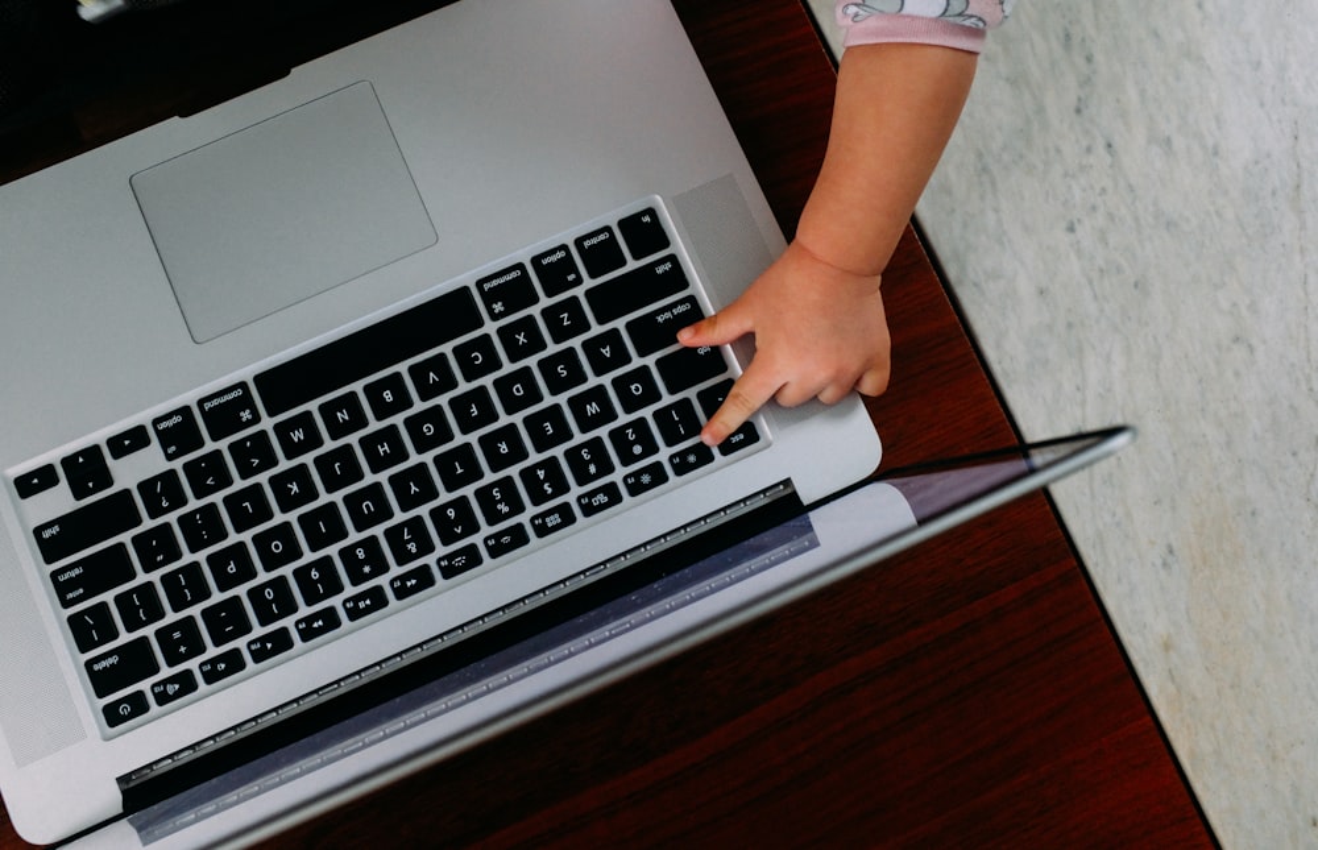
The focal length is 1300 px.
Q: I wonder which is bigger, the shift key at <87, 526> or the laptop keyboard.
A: The bigger of the two, the shift key at <87, 526> or the laptop keyboard, is the laptop keyboard.
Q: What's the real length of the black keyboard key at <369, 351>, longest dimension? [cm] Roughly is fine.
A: The longest side of the black keyboard key at <369, 351> is approximately 9 cm.
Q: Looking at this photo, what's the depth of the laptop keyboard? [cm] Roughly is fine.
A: As far as I can tell, the laptop keyboard is 51 cm from the camera.
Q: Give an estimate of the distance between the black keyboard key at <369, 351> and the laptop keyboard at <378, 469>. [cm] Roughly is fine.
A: The distance separating the black keyboard key at <369, 351> and the laptop keyboard at <378, 469> is roughly 5 cm.
